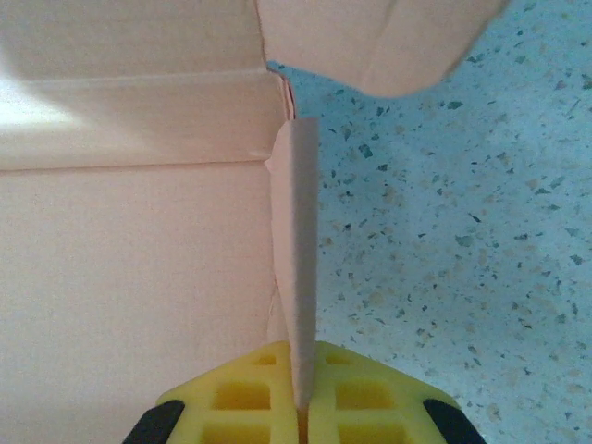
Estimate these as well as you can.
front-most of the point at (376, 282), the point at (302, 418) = The point at (302, 418).
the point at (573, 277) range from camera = 0.096 meters.
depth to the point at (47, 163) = 0.108 meters.
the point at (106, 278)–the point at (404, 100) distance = 0.107 meters.
